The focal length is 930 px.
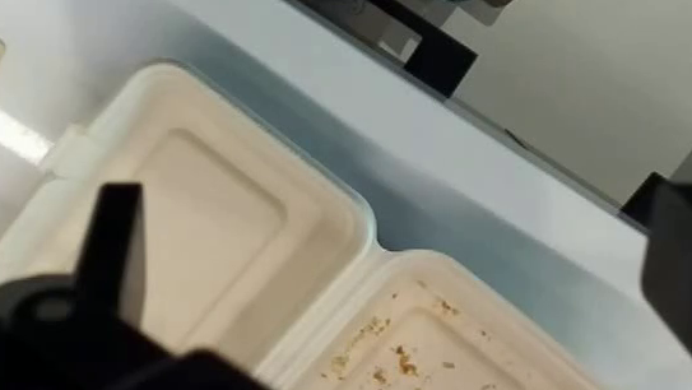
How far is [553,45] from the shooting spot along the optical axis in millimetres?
838

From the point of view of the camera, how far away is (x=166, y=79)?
17.27 inches

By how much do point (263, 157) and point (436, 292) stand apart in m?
0.108

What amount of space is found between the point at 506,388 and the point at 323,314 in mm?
105

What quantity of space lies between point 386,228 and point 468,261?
47 millimetres

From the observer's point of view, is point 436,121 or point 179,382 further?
point 436,121

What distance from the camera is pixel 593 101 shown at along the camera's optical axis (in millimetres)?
858

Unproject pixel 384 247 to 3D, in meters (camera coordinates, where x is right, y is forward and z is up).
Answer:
(0.019, 0.502, -0.027)

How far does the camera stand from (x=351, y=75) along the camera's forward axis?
0.469 metres

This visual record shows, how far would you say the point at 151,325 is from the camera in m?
0.503

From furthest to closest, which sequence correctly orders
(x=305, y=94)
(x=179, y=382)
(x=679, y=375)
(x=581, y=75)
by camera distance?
(x=581, y=75) → (x=679, y=375) → (x=305, y=94) → (x=179, y=382)

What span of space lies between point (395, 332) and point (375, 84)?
0.414 feet

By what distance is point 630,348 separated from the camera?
20.95 inches

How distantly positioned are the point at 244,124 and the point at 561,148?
0.483m

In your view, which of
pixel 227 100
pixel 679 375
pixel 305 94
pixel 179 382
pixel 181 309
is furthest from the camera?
pixel 679 375

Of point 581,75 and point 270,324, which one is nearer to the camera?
point 270,324

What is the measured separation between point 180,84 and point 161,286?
11.7cm

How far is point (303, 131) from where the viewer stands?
0.476 metres

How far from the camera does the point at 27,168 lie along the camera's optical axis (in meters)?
0.468

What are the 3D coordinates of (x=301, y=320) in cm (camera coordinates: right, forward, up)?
(-2.3, 47.2, -6.2)

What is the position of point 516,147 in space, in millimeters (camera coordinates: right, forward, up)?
(86, 495, 25)

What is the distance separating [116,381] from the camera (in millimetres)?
97

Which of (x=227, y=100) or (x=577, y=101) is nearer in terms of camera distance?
(x=227, y=100)
